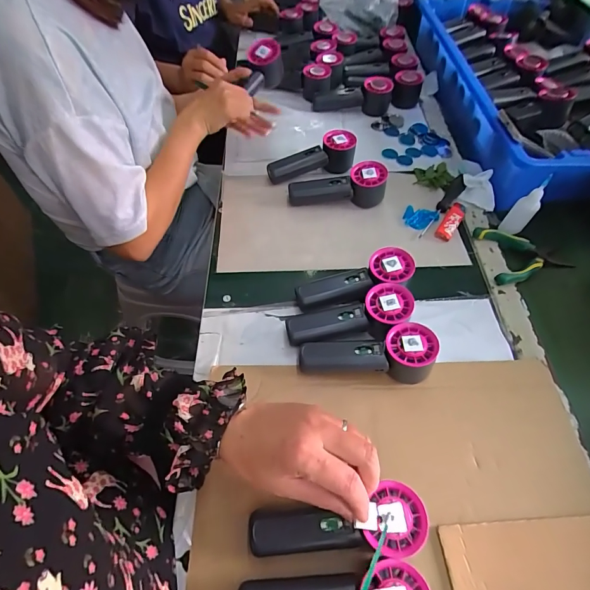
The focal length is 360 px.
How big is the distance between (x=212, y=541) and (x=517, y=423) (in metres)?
0.353

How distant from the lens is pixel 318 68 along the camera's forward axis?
2.485ft

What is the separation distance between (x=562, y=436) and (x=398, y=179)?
446 millimetres

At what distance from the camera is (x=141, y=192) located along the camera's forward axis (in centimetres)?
48.9

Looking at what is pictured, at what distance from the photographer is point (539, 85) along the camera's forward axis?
678mm

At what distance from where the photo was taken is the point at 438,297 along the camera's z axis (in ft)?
1.649

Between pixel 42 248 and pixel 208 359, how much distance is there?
151.8 centimetres

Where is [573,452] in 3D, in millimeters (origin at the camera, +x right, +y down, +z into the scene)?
(305, 172, 394)

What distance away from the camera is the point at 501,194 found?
592 mm

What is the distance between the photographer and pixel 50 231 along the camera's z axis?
1516 millimetres

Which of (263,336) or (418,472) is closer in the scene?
(418,472)

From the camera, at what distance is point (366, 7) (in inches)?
34.51

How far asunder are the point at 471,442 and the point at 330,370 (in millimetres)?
174

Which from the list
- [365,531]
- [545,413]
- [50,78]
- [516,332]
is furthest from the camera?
[516,332]

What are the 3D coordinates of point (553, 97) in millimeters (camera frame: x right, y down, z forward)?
(449, -342, 623)

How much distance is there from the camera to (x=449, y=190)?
610 mm

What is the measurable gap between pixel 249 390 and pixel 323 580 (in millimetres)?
193

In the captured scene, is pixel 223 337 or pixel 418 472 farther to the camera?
pixel 223 337

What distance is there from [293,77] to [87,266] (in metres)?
1.303

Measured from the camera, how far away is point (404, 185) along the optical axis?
626mm

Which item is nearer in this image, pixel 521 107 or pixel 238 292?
pixel 238 292

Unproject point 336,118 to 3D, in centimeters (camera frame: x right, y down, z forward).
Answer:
(8.5, -36.2, 73.8)

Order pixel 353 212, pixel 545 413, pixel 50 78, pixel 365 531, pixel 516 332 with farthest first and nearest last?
pixel 353 212 → pixel 516 332 → pixel 545 413 → pixel 50 78 → pixel 365 531
